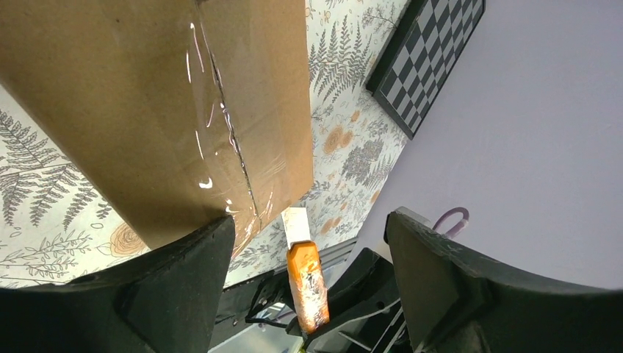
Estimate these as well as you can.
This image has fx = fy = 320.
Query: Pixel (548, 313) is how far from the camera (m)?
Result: 0.048 m
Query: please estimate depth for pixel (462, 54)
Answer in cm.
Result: 73.9 cm
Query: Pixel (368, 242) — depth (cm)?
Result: 85.4 cm
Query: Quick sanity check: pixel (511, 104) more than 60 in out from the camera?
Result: no
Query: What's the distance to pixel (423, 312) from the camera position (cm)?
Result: 10.1 cm
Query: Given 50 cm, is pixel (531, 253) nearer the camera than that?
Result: no
